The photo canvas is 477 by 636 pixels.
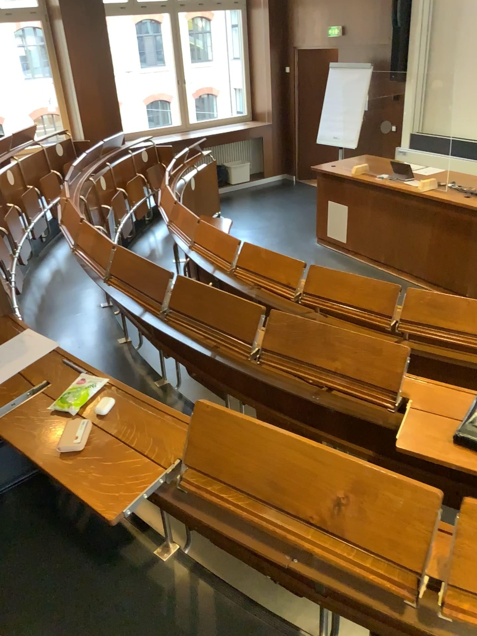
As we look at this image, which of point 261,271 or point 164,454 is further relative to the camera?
point 261,271

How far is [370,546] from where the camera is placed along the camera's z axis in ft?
3.37

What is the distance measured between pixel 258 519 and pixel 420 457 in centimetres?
71

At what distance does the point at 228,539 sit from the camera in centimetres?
129

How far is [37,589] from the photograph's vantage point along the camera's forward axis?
73.9 inches

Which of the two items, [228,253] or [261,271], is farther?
[228,253]

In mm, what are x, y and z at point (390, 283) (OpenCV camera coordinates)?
(772, -141, 2682)

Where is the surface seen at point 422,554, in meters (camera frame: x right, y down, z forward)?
(0.34, 0.45, 0.97)

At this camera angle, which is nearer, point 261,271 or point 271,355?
point 271,355

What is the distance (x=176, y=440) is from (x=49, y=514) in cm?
111

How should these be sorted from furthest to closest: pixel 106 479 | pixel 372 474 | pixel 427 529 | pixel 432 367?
pixel 432 367 → pixel 106 479 → pixel 372 474 → pixel 427 529

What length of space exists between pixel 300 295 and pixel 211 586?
1.58 m

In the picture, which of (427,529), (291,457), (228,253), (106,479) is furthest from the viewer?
(228,253)

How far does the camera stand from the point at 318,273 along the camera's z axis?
112 inches

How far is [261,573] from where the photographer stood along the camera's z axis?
1.86m

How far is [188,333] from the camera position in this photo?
2443 millimetres

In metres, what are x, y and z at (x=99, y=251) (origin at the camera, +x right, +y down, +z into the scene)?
(-0.79, -0.34, 3.03)

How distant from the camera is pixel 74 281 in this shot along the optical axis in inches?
189

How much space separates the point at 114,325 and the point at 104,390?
8.25 ft

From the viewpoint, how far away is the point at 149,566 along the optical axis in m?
1.92

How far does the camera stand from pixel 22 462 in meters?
2.40

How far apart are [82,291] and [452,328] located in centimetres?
322

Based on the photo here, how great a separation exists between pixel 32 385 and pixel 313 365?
97 cm
